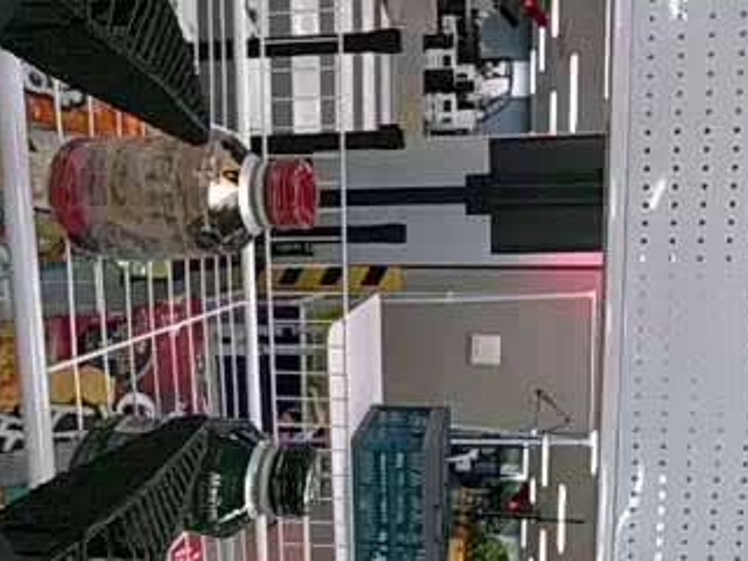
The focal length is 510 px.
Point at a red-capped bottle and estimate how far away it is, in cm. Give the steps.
Location: (162, 197)
Edge pixels: (50, 204), (314, 186)
Size in pixels = √((314 - 50)² + (204 - 186)²) = 265 px
Real size ≈ 13.2 cm
Distance = focal length · real size / size in pixels = 510 · 13.2 / 265 = 25.4 cm
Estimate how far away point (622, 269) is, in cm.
45.8
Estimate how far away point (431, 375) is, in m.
2.234
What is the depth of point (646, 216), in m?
0.451
